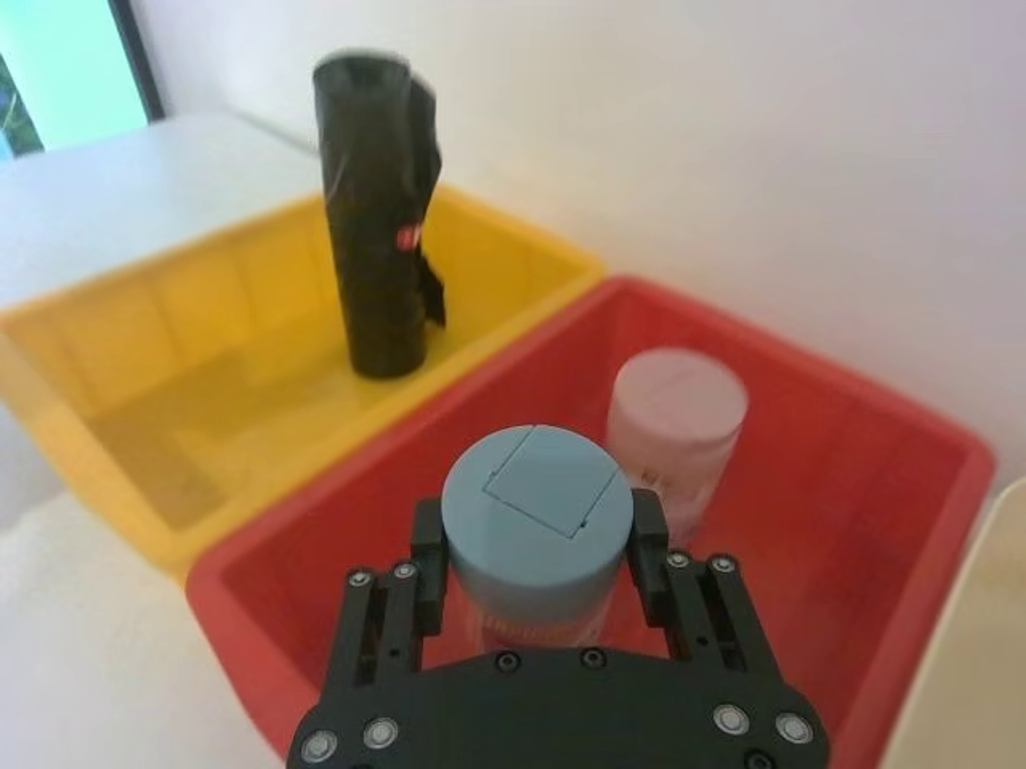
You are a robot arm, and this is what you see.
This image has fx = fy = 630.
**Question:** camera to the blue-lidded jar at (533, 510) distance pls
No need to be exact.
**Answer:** about 16 centimeters

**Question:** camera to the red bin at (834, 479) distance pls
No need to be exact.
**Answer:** about 28 centimeters

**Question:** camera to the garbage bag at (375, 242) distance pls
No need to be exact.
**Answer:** about 30 centimeters

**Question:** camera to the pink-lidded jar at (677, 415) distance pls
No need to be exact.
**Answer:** about 23 centimeters

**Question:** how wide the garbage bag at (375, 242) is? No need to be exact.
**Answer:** about 5 centimeters

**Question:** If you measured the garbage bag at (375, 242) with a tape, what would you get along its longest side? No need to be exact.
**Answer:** about 16 centimeters

